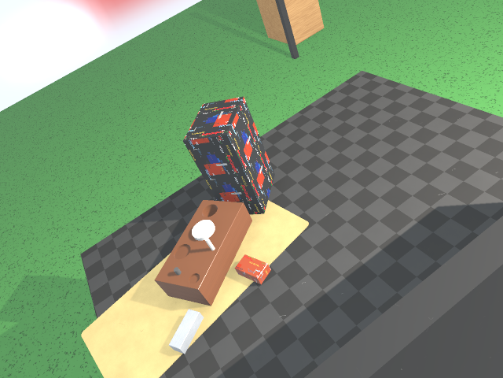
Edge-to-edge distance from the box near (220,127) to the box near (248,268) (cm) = 12.6
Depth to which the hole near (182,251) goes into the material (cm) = 0.6
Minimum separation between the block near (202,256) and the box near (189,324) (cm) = 2.4
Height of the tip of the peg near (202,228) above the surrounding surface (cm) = 0.8
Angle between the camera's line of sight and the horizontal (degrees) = 40
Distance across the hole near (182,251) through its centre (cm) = 3.8
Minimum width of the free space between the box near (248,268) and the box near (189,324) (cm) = 10.6
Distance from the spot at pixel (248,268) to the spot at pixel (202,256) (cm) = 9.5
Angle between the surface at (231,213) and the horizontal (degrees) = 0
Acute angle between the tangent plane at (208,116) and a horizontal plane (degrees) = 0
